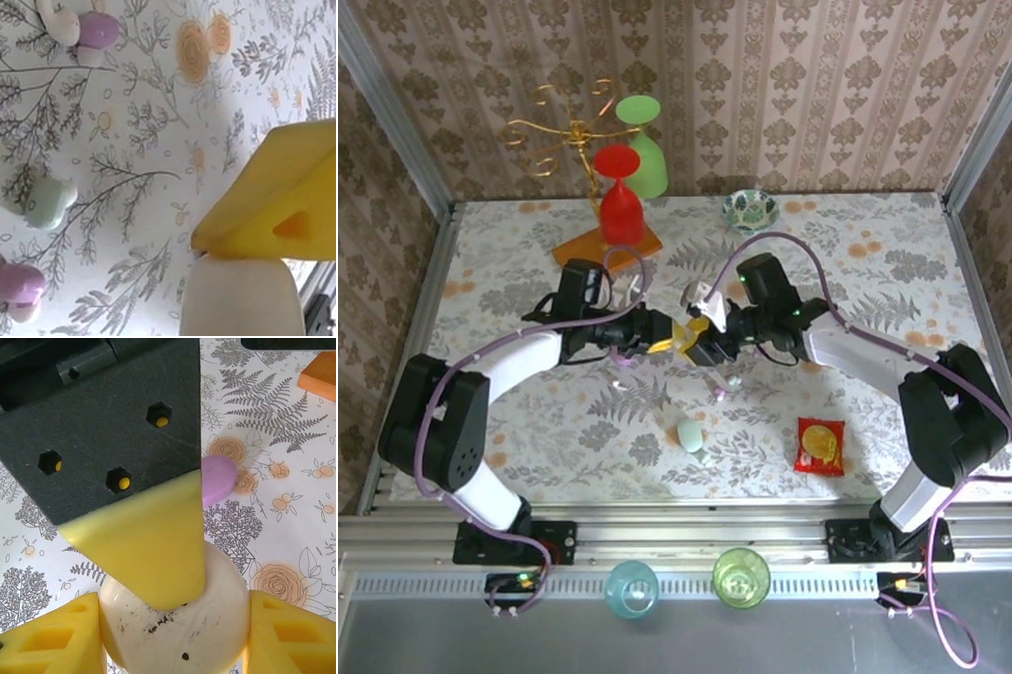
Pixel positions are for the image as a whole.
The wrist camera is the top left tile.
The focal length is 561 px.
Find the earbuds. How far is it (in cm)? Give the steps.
Position in the image: (16, 285)
Endpoints: (4, 302), (39, 271)
Size in pixels = √((39 − 4)² + (302 − 271)²) = 47 px
True size ≈ 1.7 cm
Depth = focal length × true size / size in pixels = 561 × 1.7 / 47 = 20.3 cm
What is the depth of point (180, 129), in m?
0.34
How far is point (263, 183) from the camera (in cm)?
10.4
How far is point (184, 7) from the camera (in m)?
0.34
